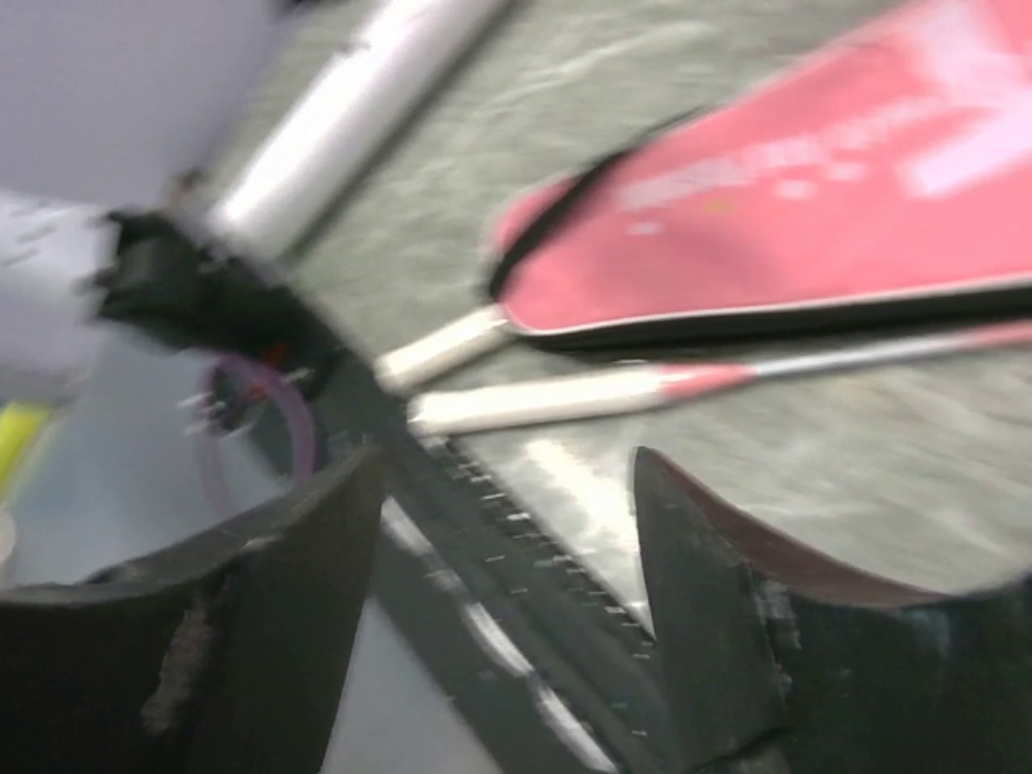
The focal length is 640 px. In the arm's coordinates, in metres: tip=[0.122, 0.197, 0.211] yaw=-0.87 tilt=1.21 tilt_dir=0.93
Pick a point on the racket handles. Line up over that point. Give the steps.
Racket handles: at (549, 395)
Going straight down, the gripper lands at: (741, 514)
Error right in the picture ≈ -0.097 m
Error up in the picture ≈ 0.070 m
Picture right, in the arm's axes = (cos(yaw), sin(yaw)) = (cos(-0.87), sin(-0.87)) = (0.645, -0.764)
Picture up, in the arm's axes = (-sin(yaw), cos(yaw)) = (0.764, 0.645)
Move = error right × picture right + error up × picture up = -0.097 × (0.645, -0.764) + 0.070 × (0.764, 0.645) = (-0.009, 0.119) m
New position = tip + move = (0.122, 0.197) + (-0.009, 0.119) = (0.113, 0.316) m
Distance to move = √((-0.009)² + 0.119²) = 0.119 m
Lined up before the move (within 0.02 m)? 0.119 ≥ 0.02, so no
